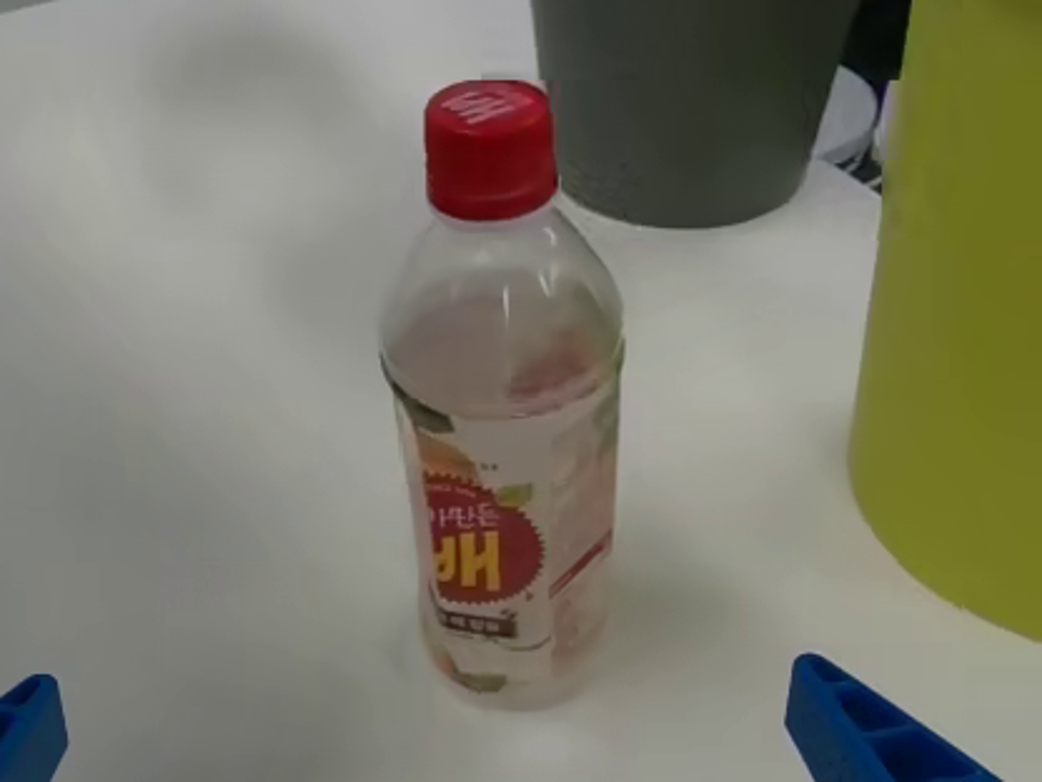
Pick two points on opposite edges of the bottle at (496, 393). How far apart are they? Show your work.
Actual span: about 6.2 cm
Opposite edges: (392, 393), (619, 393)
Apparent span = 619 - 392 = 227 px
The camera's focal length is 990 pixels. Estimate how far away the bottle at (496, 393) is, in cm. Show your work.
Distance = focal length * actual span / apparent span = 990 * 6.2 / 227 = 27.0 cm
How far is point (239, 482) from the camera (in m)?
0.440
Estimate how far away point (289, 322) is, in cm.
52.7
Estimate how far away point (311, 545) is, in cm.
41.1
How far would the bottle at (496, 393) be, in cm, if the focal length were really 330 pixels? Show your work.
Distance = focal length * actual span / apparent span = 330 * 6.2 / 227 = 9.0 cm
